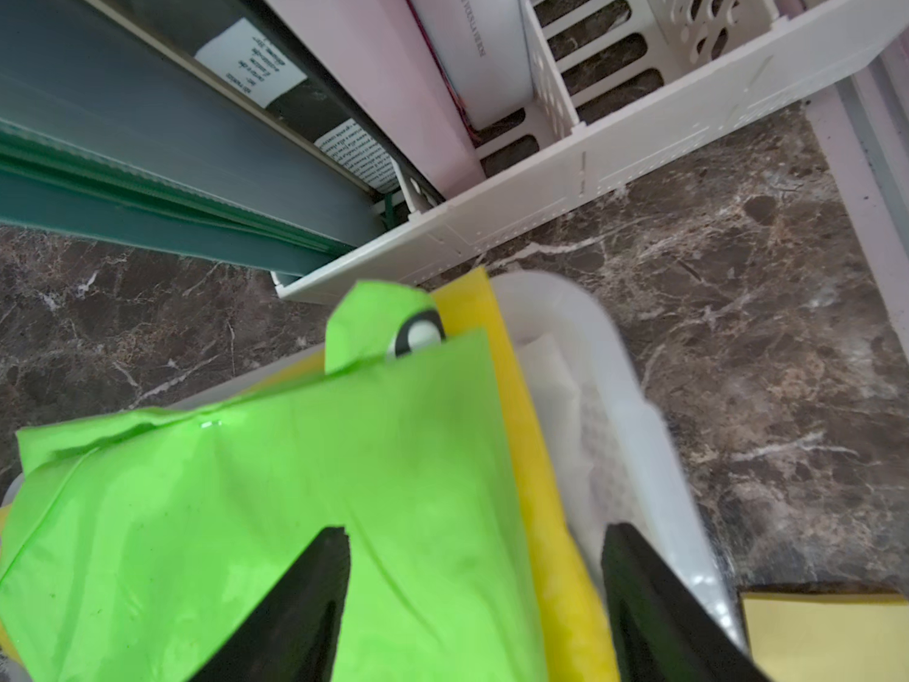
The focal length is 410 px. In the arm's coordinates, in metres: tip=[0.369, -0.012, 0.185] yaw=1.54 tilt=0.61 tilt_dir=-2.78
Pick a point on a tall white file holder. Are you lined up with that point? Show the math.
Tall white file holder: pixel (575, 168)
Where the gripper would land, going straight down: (541, 430)
Gap right in the picture ≈ 0.023 m
Gap up in the picture ≈ 0.129 m
Picture right, in the arm's axes = (cos(yaw), sin(yaw)) = (cos(1.54), sin(1.54)) = (0.031, 1.000)
Picture up, in the arm's axes = (-sin(yaw), cos(yaw)) = (-1.000, 0.031)
Move = gap right · picture right + gap up · picture up = 0.023 · (0.031, 1.000) + 0.129 · (-1.000, 0.031) = (-0.128, 0.027) m
Target = tip + move = (0.369, -0.012) + (-0.128, 0.027) = (0.241, 0.015) m
Distance to move = √((-0.128)² + 0.027²) = 0.131 m
Lined up (within 0.02 m)? 0.131 ≥ 0.02, so no
